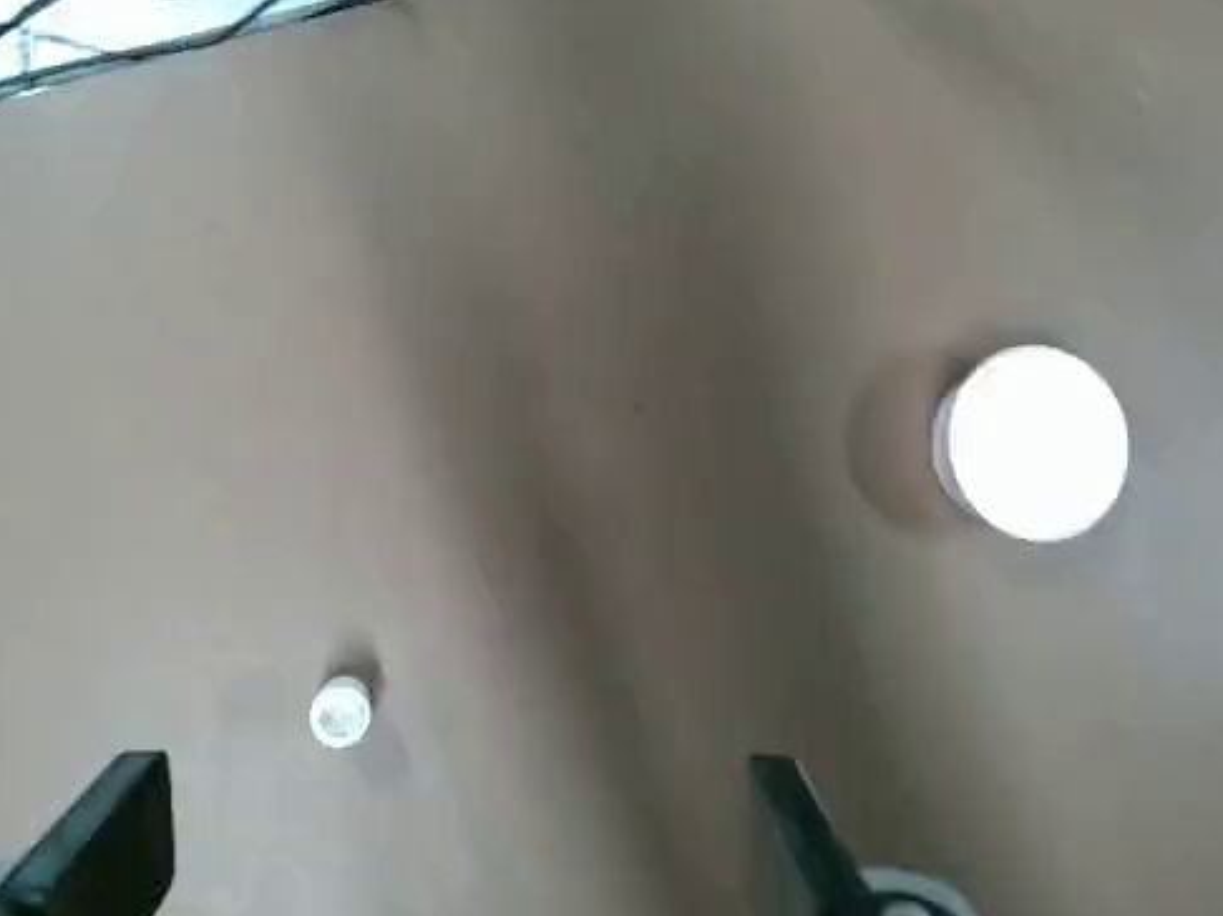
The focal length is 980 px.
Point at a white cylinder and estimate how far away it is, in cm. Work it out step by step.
Location: (1033, 444)
Endpoints: (965, 376), (1103, 515)
Span in pixels = sqrt((1103 - 965)**2 + (515 - 376)**2) = 196 px
True span ~ 12.2 cm
Distance from the camera = focal length * true span / span in pixels = 980 * 12.2 / 196 = 61.0 cm
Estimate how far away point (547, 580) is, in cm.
60.7
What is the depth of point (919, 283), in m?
0.645
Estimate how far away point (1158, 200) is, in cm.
66.8
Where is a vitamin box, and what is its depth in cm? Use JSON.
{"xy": [338, 710], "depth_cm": 54.9}
